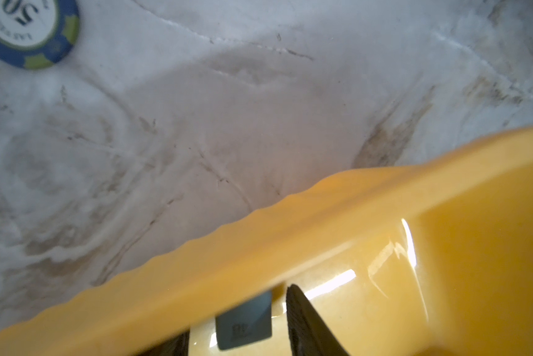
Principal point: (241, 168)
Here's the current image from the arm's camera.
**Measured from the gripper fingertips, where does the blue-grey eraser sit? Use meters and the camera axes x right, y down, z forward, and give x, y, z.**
[0.002, 0.008, -0.007]

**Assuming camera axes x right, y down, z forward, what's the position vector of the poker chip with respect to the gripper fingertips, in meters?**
[-0.084, -0.106, -0.015]

